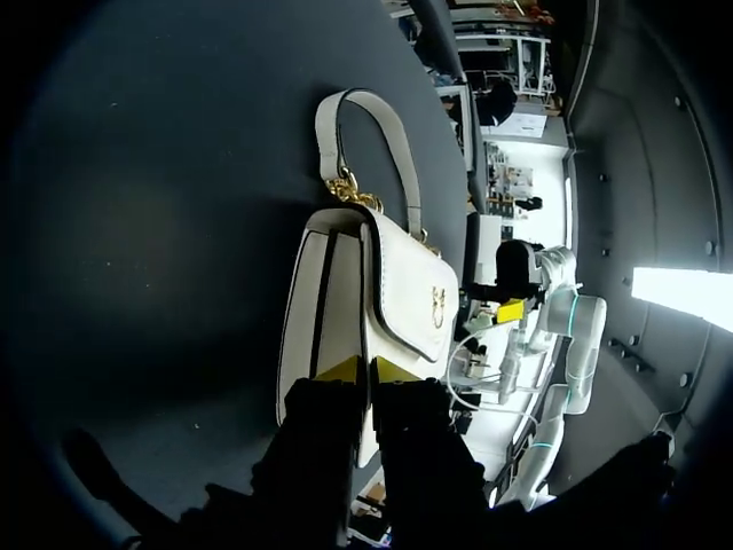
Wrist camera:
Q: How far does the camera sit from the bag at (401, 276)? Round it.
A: It's roughly 13 cm from the lens.
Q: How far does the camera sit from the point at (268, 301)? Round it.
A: It's roughly 11 cm from the lens.
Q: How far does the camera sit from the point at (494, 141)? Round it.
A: It's roughly 377 cm from the lens.
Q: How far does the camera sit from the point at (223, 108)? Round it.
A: It's roughly 7 cm from the lens.
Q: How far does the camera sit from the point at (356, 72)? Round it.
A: It's roughly 15 cm from the lens.
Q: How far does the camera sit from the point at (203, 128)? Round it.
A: It's roughly 7 cm from the lens.
